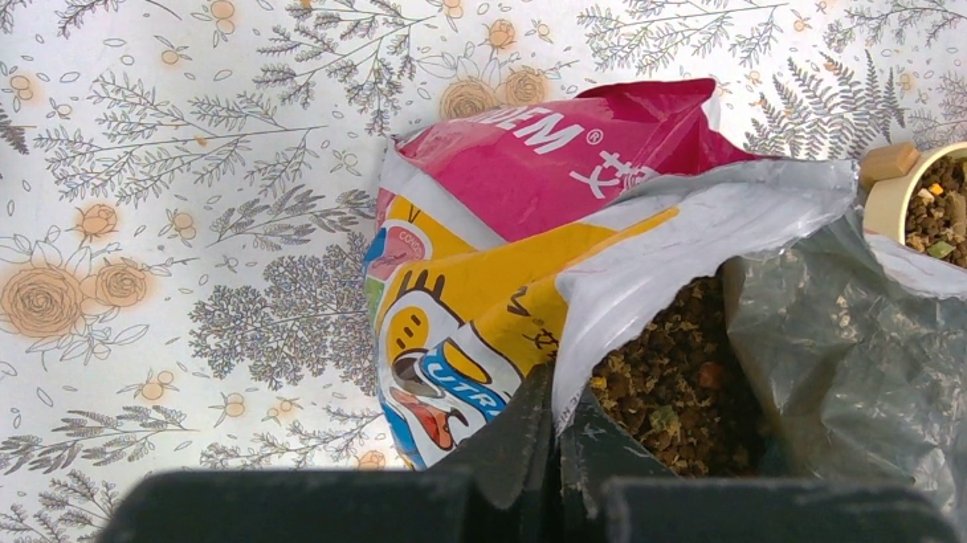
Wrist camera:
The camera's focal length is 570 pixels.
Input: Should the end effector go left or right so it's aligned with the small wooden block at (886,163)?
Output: From what I can see, right.
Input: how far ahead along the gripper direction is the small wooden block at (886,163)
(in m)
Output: 0.274 meters.
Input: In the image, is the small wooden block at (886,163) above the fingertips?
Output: Yes.
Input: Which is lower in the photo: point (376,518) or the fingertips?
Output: Point (376,518) is lower in the photo.
